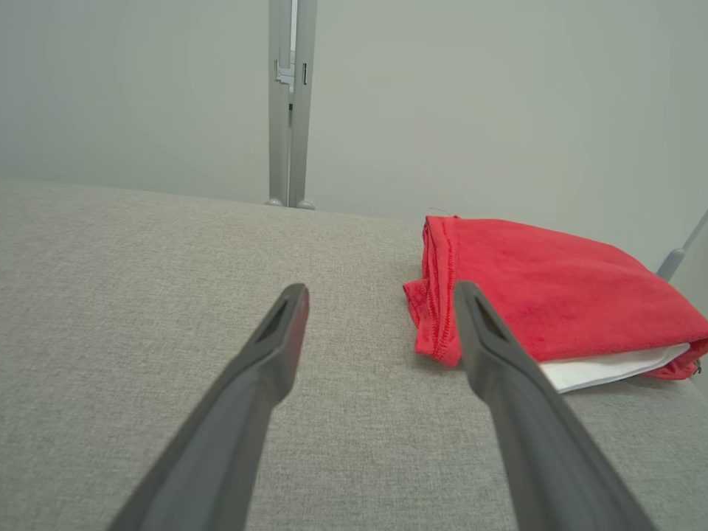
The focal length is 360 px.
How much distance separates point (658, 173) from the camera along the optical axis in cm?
75.3

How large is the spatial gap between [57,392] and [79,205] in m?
0.260

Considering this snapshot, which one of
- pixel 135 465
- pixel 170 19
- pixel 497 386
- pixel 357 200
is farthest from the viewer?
pixel 357 200

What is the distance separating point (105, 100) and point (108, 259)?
53.4cm

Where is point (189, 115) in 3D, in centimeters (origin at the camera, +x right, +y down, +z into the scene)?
(-30.7, -28.1, 68.8)

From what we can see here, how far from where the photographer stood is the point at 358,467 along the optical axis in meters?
0.193

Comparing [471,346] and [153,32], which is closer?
[471,346]

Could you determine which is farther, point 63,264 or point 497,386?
point 63,264

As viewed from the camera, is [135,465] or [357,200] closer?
[135,465]

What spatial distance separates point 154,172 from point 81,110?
0.160 metres

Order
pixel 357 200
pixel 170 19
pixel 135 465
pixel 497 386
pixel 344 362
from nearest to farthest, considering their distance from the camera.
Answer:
pixel 497 386
pixel 135 465
pixel 344 362
pixel 170 19
pixel 357 200

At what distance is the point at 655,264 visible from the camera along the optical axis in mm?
877

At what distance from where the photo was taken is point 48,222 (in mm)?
346

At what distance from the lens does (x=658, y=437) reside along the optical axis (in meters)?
0.230

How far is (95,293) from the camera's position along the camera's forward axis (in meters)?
0.269

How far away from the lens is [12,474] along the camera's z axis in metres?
0.168

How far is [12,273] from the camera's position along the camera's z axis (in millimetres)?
276

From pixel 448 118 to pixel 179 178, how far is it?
0.550 metres

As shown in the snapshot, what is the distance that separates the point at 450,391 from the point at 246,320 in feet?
0.493

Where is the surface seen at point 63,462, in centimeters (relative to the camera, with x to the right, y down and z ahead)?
(-14.1, 9.6, 17.6)

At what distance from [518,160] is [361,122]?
0.334m

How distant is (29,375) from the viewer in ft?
0.685

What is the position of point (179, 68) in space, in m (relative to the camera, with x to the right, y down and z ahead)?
(-0.307, -0.347, 0.647)
